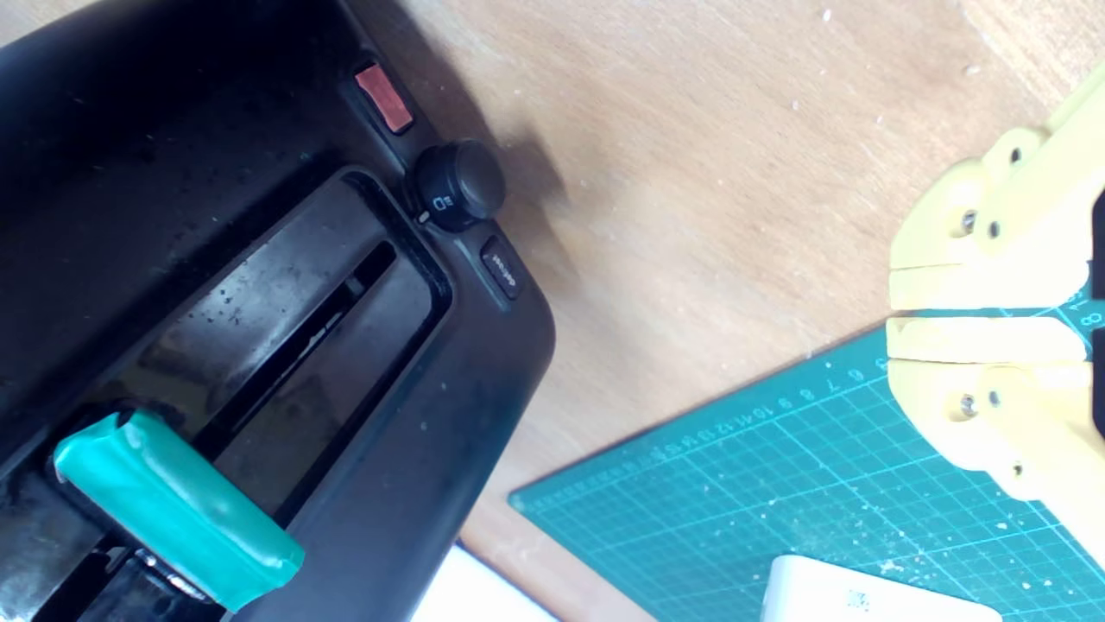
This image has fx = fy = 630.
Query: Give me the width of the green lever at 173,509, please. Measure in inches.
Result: 1.1 inches
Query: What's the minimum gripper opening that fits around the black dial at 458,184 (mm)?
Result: 38 millimeters
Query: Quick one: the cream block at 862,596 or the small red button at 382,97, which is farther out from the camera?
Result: the cream block
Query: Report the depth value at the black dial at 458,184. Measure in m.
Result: 0.258 meters
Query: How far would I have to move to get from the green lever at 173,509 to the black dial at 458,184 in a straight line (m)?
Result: 0.155 meters
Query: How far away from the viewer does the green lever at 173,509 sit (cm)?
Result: 15.8 centimeters
